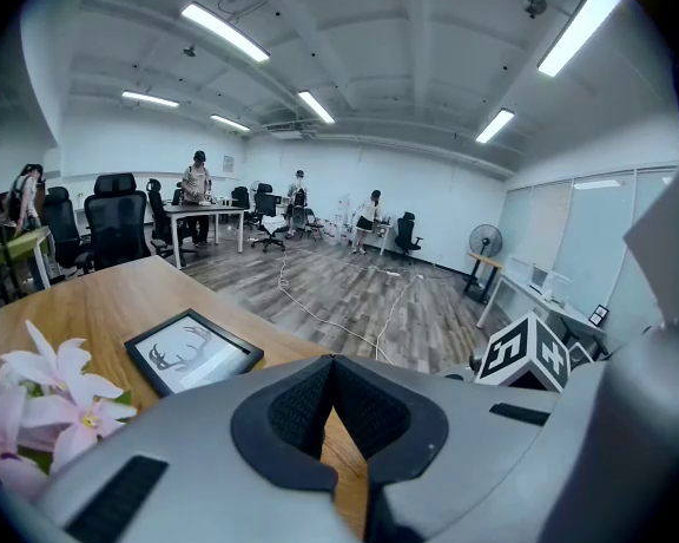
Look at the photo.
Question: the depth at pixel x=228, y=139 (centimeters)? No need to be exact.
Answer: 438 centimeters

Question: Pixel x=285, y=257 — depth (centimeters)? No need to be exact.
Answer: 303 centimeters

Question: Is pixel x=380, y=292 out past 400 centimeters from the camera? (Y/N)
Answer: N

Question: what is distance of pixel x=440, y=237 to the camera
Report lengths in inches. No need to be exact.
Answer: 167 inches

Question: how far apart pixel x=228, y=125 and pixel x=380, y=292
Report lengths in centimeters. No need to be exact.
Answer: 638 centimeters

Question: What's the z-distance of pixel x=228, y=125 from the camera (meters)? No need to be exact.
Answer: 3.98 meters

